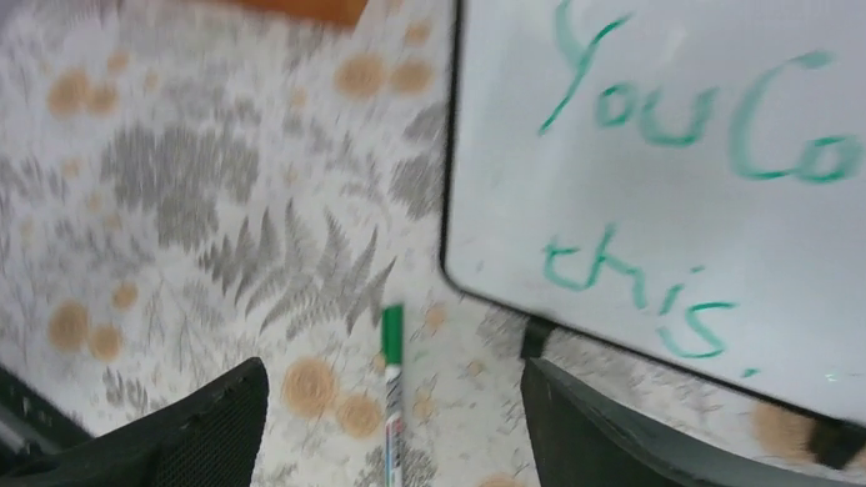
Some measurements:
fingertips to the green marker cap at column 393, row 312 along approach axis	14 centimetres
axial distance tip to the whiteboard at column 687, row 196	10 centimetres
the whiteboard at column 687, row 196 offset from gripper (L/R)	right: 12 centimetres
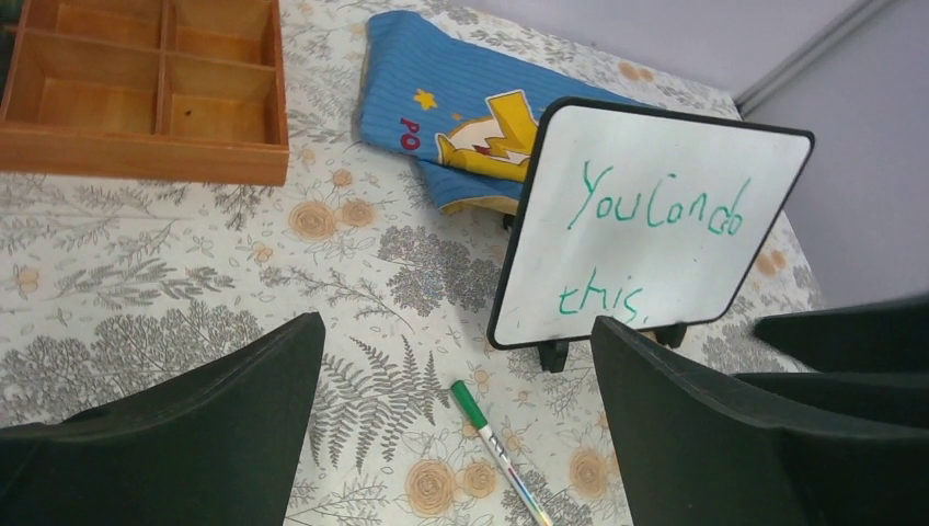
fingertips to the whiteboard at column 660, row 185 along approach axis	21 centimetres
axial distance tip to the green marker cap	9 centimetres
the whiteboard offset from gripper (L/R)	right: 16 centimetres
